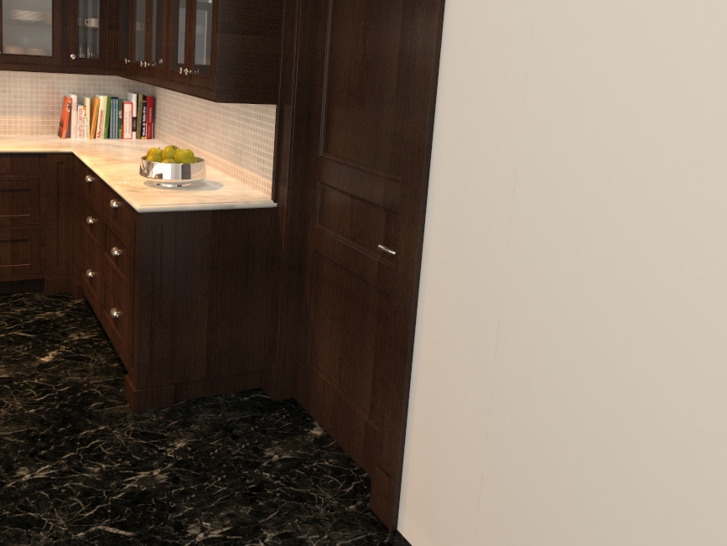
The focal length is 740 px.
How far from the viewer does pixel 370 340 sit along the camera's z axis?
2880 millimetres

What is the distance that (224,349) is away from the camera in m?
3.40

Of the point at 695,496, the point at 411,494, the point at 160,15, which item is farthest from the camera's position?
the point at 160,15

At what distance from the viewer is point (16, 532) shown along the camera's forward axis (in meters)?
2.45

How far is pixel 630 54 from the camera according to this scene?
63.0 inches

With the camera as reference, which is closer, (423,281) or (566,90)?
(566,90)

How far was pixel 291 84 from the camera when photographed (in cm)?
308

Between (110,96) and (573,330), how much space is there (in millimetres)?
4001

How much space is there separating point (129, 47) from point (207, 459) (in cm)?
262

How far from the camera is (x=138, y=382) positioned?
3.23 metres

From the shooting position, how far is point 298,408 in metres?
3.42

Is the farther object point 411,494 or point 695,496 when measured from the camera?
point 411,494

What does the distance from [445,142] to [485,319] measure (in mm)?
537

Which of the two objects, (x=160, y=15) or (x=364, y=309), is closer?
(x=364, y=309)

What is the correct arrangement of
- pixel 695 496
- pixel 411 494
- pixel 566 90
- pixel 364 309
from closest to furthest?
pixel 695 496, pixel 566 90, pixel 411 494, pixel 364 309

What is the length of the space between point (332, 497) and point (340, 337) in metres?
0.62

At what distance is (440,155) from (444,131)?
76mm

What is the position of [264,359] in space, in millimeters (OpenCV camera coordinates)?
(-463, 400, 3515)

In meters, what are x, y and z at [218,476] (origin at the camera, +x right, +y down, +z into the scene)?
(-0.54, 0.75, 2.84)

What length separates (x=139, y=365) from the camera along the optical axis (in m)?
3.21

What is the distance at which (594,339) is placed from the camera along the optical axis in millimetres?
1781

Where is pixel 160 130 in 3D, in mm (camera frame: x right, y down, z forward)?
(-1381, -965, 4923)

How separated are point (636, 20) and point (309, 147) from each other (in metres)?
1.79
